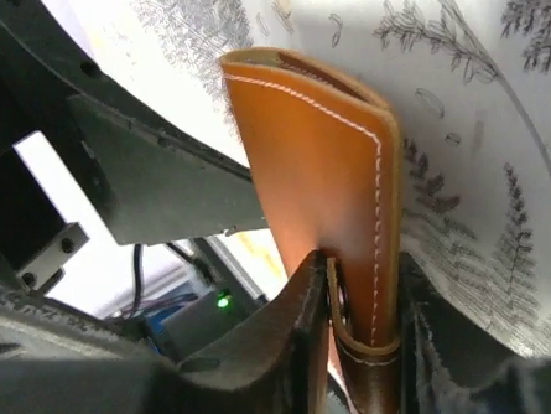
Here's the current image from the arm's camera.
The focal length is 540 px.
Operator: From where this photo was taken, how far away is the point at x=249, y=258, in mm?
Robot: Roughly 365 mm from the viewpoint.
Operator: For this image, determine the depth of the point at x=300, y=241. (in mm)
Robot: 153 mm or so.
Operator: More than 66 mm between the camera and the point at x=409, y=9?
Robot: Yes.
Operator: does the point at x=452, y=286 sit closer to the lens than the point at x=172, y=184 does
Robot: Yes.
Operator: Please identify which of the point at x=489, y=149 and the point at x=244, y=185 is nearest the camera.
Robot: Should be the point at x=489, y=149.
Operator: If you measured straight from the point at x=249, y=258 to the point at x=300, y=241 with a ruler, what would you get, in mm?
Robot: Roughly 215 mm in a straight line.
Operator: Say how far the point at x=244, y=185 is from the point at x=452, y=286. (in mm)
Robot: Around 72 mm, point to point.
